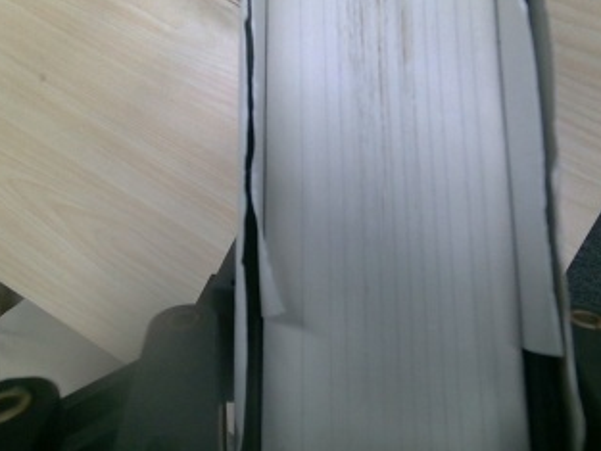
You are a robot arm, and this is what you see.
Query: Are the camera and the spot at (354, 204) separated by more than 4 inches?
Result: No.
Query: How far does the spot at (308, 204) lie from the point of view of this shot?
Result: 2.8 inches.
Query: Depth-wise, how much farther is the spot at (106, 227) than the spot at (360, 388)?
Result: 9.7 inches.
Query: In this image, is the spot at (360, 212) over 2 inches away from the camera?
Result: Yes.
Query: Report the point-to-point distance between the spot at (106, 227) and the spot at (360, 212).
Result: 11.4 inches.
